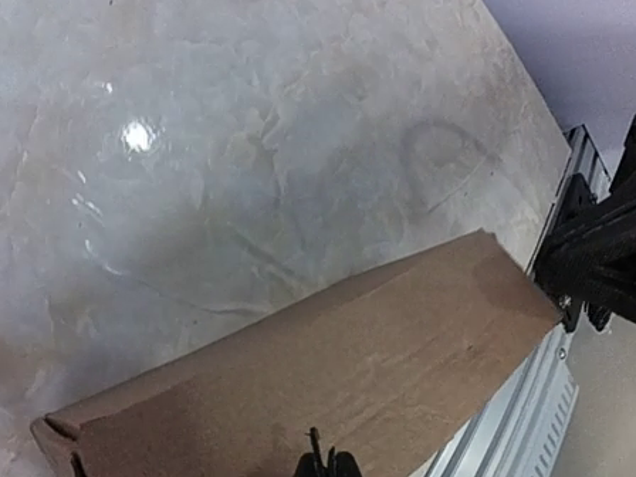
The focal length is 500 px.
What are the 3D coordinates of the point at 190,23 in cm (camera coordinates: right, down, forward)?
(-6.9, -11.7, 25.0)

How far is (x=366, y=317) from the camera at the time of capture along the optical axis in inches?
5.35

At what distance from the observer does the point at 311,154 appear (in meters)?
0.280

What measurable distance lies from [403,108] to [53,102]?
236 millimetres

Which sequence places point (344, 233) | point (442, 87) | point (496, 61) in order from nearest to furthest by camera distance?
point (344, 233)
point (442, 87)
point (496, 61)

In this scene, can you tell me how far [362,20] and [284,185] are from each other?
16.4 cm

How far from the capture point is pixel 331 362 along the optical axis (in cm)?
12.2

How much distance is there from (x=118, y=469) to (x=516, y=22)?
0.620 m

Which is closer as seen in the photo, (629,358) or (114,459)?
(114,459)

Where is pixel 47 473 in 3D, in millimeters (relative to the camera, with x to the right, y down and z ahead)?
(-103, 90, 158)

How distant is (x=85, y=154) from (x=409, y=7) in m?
0.308

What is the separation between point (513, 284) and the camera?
19.1cm

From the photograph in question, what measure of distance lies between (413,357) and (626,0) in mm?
546

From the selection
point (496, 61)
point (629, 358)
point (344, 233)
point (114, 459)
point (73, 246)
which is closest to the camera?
point (114, 459)

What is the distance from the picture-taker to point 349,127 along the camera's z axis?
1.003 feet

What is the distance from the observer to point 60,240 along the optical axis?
0.606ft

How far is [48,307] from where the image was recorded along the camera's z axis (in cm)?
17.6

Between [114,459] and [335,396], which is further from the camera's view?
[335,396]

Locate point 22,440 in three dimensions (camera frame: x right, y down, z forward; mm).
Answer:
(-111, 77, 156)

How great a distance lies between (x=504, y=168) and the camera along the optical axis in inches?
16.42

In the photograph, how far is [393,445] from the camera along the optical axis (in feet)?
0.389

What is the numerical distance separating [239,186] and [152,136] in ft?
0.163

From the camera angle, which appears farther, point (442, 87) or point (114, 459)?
point (442, 87)
